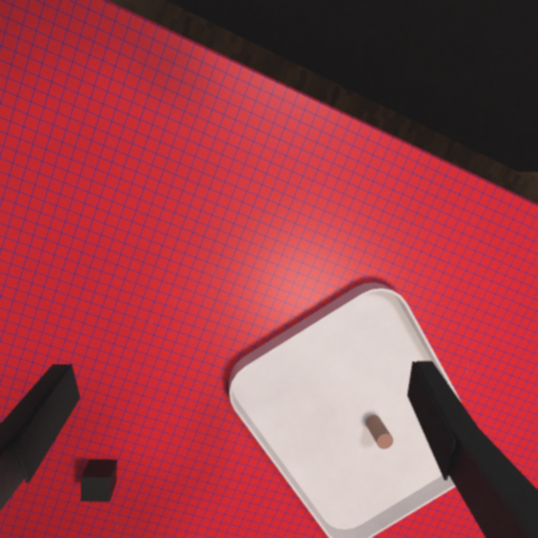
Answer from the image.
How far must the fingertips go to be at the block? Approximately 30.9 centimeters
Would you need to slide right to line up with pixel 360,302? Yes
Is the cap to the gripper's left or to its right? Right
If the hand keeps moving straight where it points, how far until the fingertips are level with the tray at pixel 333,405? Approximately 20.4 centimeters
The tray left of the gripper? No
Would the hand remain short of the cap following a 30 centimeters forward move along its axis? No
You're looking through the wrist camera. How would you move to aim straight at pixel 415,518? 16.5 centimeters to the right, then 33.6 centimeters down
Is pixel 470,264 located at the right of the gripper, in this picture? Yes
